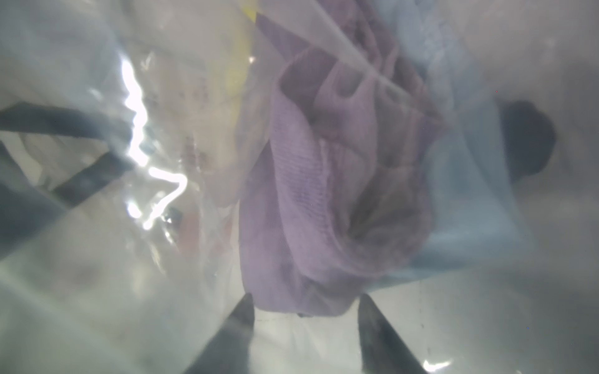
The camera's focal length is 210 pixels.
**Question:** Out of the surface at (450, 313) and the surface at (525, 308), which one is the farther away?
**Answer:** the surface at (450, 313)

**Question:** Out of the surface at (302, 347) and the surface at (394, 342), which one is the farther away?
**Answer:** the surface at (302, 347)

**Question:** Out of the surface at (537, 36) and the surface at (212, 345), which one is the farther away?
**Answer:** the surface at (537, 36)

**Question:** How far into the scene is the surface at (491, 323), counting from the camera? Report lengths in inches.
**Answer:** about 4.2 inches

**Question:** How far apart, point to point, are the surface at (302, 347) and the surface at (450, 313)? Report lengths in inches.
**Answer:** about 6.1 inches

